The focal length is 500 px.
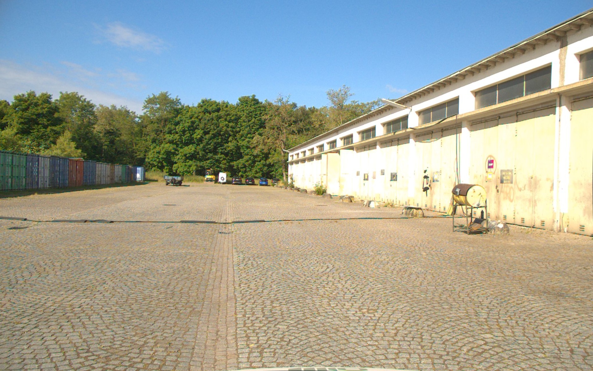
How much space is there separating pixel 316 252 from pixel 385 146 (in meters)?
21.2

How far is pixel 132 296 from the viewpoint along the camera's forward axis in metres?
6.39

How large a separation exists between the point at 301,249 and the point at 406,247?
2.38m

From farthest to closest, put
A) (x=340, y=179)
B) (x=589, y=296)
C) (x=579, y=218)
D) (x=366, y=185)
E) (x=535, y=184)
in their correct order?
1. (x=340, y=179)
2. (x=366, y=185)
3. (x=535, y=184)
4. (x=579, y=218)
5. (x=589, y=296)

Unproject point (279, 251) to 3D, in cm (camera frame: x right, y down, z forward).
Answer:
(-49, 143, 1083)

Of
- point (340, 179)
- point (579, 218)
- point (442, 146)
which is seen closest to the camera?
point (579, 218)

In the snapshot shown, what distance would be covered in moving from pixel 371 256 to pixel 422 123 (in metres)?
17.2

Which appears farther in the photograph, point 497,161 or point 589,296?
point 497,161

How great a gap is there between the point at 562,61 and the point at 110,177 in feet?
188

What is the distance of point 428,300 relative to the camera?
645 centimetres

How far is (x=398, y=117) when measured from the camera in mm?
28328

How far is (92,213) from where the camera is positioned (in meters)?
19.9

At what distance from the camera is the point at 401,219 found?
18941 mm

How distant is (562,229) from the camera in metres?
14.3

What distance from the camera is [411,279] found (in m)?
7.71

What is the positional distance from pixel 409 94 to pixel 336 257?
1733cm

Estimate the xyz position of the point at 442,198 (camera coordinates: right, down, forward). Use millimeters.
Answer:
(6385, 689, 22589)

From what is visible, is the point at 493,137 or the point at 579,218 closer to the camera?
the point at 579,218

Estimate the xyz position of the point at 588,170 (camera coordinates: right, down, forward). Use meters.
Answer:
(7.77, -0.31, 13.48)

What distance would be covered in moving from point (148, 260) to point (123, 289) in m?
2.29

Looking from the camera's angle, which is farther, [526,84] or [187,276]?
[526,84]

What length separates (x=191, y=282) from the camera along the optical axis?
24.5 feet

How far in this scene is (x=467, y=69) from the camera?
19.5 m
